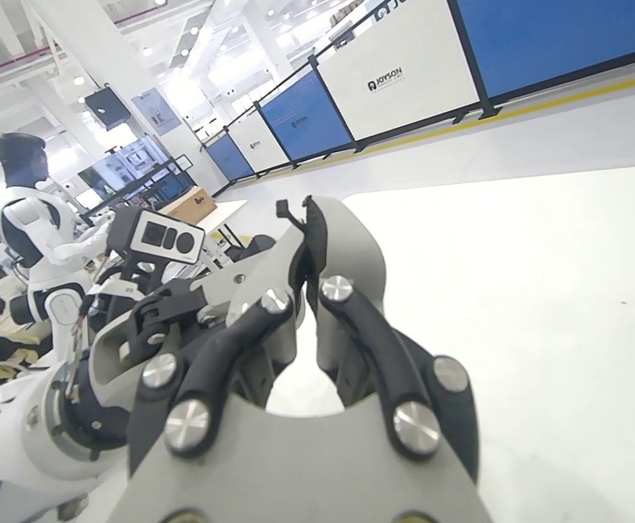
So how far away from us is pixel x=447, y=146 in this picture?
208 centimeters, roughly.
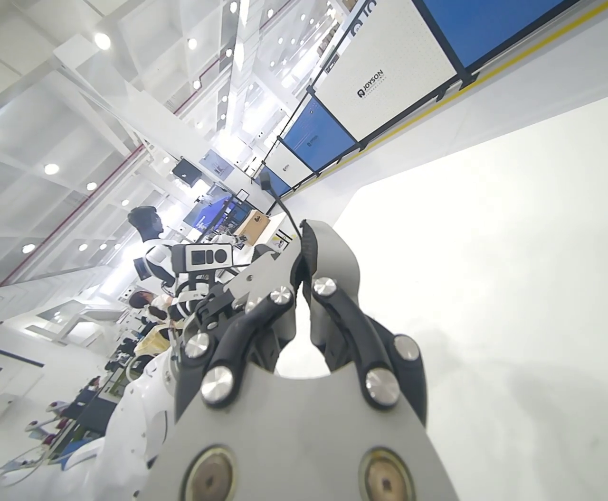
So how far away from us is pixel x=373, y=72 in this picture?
212 centimeters, roughly.
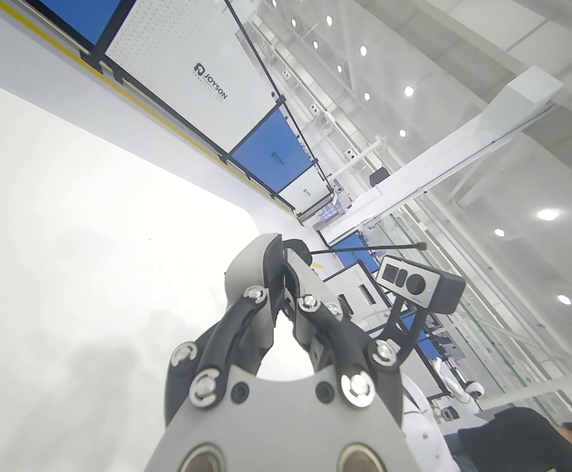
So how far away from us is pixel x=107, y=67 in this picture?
143 centimeters, roughly.
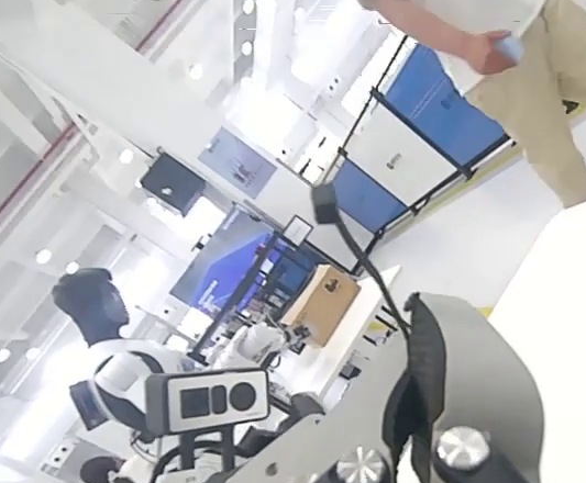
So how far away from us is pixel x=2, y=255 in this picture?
609 centimeters, roughly.
